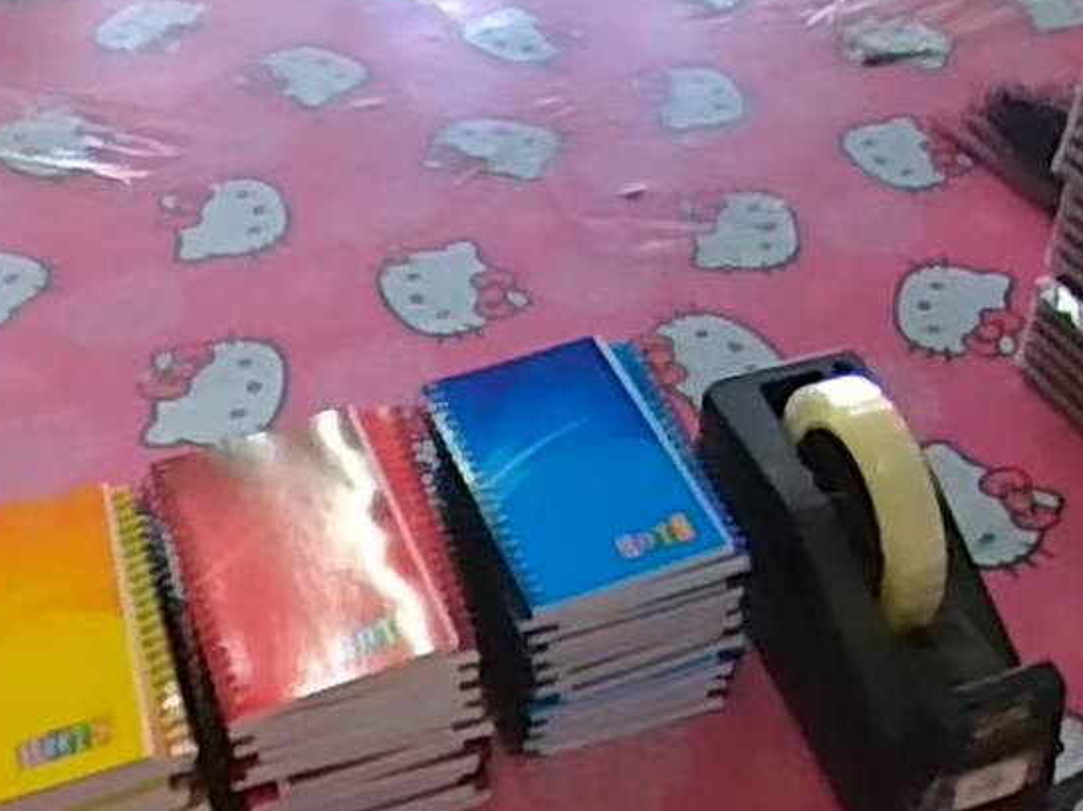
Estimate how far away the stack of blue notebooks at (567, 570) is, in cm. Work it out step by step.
Opposite edges: (542, 348), (650, 730)
True size ≈ 17.0 cm
Apparent size = √((650 - 542)² + (730 - 348)²) = 397 px
Focal length ≈ 1440 px
Distance = focal length × true size / apparent size = 1440 × 17.0 / 397 = 61.7 cm
